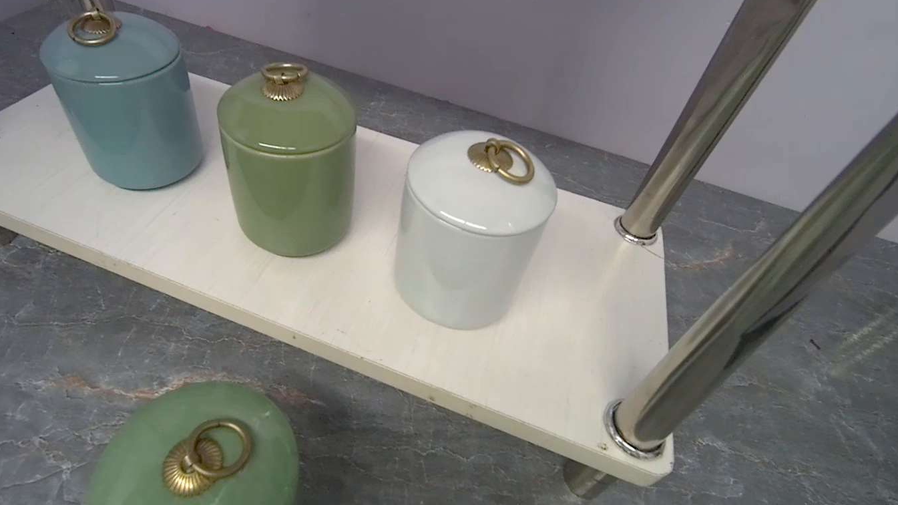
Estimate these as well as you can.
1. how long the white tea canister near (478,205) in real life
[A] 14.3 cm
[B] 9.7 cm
[B] 9.7 cm
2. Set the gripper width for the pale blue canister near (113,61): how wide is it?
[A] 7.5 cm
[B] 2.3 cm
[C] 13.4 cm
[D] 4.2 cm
[A] 7.5 cm
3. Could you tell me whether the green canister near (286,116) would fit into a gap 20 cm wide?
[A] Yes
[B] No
[A] Yes
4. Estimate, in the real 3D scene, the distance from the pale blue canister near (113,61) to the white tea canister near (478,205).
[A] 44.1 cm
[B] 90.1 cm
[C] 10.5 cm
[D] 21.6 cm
[D] 21.6 cm
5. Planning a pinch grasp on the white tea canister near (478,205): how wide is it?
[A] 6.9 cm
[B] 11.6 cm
[A] 6.9 cm
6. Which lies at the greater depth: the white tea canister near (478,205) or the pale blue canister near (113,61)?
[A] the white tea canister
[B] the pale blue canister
[B] the pale blue canister
